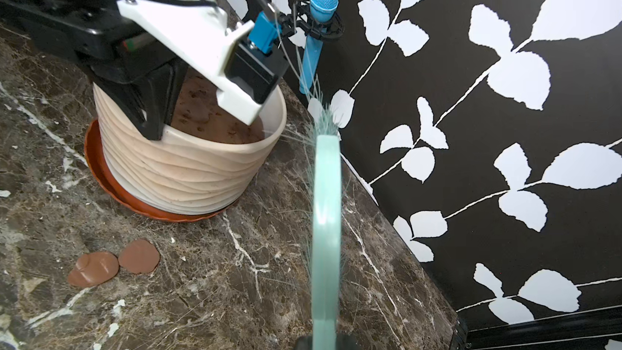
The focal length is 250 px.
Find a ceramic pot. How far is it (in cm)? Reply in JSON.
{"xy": [187, 174], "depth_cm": 27.3}
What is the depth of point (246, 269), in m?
0.389
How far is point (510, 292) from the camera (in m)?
0.581
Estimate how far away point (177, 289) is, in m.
0.326
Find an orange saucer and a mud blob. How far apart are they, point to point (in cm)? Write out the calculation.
Orange saucer: at (108, 183), depth ≈ 32.0 cm
Mud blob: at (96, 268), depth ≈ 28.7 cm
Offset in the image plane ≈ 9.5 cm
Depth offset = 32.0 − 28.7 = 3.3 cm
Straight-line distance = √(offset in the image plane² + depth offset²) = √(9.5² + 3.3²) = 10.1 cm
